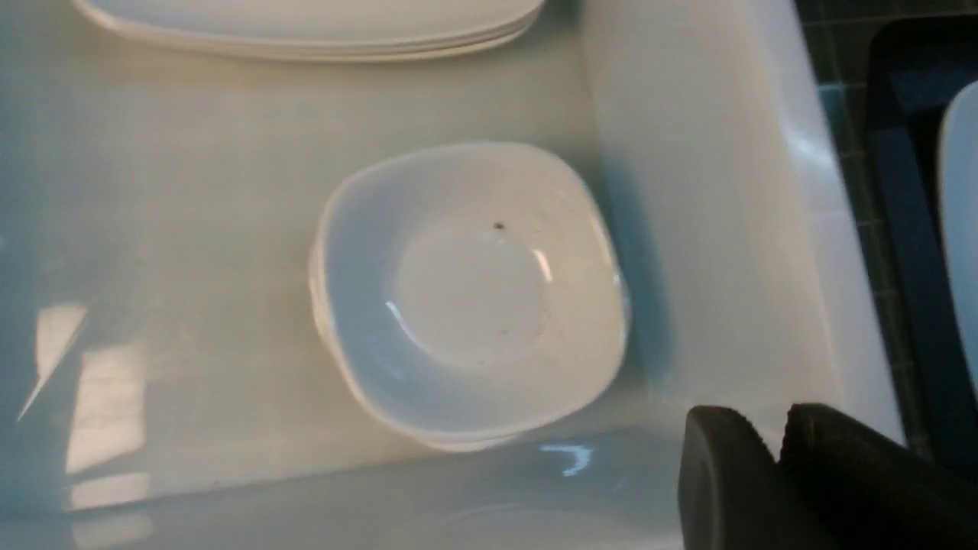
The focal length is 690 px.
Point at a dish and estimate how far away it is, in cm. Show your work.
Position in the image: (467, 285)
Edges: (325, 341), (611, 245)
Size in the image = √((611 − 325)² + (341 − 245)²) = 302 px
Real size ≈ 12.7 cm
Distance from the camera = focal length × real size ÷ size in the image = 690 × 12.7 ÷ 302 = 29.0 cm
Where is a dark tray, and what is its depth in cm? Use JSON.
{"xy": [925, 48], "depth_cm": 40.7}
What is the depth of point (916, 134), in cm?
38.9
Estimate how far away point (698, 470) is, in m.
0.106
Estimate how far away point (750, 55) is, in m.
0.239
